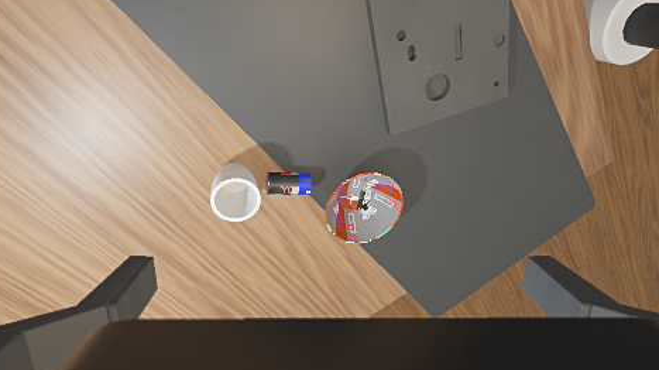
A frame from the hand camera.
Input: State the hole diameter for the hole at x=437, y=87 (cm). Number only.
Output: 3
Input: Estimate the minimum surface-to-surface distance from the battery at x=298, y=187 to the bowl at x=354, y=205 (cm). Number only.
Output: 2
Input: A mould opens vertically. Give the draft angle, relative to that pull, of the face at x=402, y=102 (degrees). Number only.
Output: 90
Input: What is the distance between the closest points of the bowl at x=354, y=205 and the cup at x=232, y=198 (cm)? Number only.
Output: 8
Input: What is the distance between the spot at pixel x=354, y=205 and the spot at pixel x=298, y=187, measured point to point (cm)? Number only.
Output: 9
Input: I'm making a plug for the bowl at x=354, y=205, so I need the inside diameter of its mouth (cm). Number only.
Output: 9
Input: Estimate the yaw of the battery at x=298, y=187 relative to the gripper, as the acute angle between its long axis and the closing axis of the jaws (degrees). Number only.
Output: 6
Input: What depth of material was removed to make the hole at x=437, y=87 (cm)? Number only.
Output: 1
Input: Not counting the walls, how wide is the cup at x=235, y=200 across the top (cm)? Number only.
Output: 4
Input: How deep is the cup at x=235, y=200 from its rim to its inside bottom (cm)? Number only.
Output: 5
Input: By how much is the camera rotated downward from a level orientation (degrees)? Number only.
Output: 59
